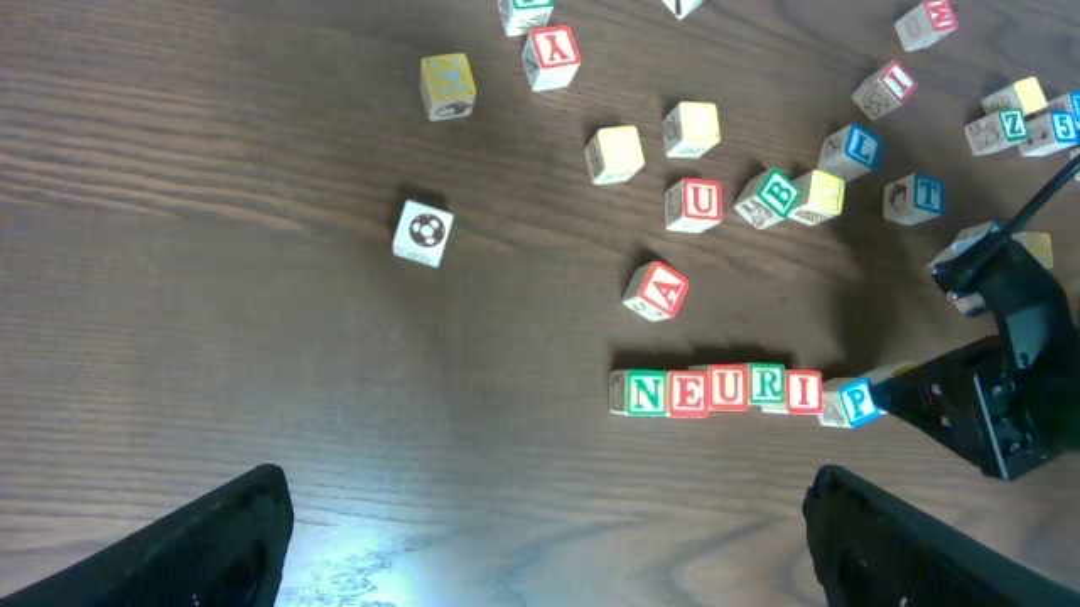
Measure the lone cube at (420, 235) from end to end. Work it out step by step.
Physical size ≈ 3.4 cm
Opposite edges: (413, 260), (429, 207)
Apparent size = √((429 - 413)² + (260 - 207)²) = 55 px
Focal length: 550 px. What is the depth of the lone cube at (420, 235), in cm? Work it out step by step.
Distance = focal length × physical size / apparent size = 550 × 3.4 / 55 = 34.0 cm
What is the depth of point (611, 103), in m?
0.415
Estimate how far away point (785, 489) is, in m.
0.405
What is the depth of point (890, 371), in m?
0.389
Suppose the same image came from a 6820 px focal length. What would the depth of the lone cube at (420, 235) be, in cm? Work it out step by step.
Distance = focal length × physical size / apparent size = 6820 × 3.4 / 55 = 421.6 cm
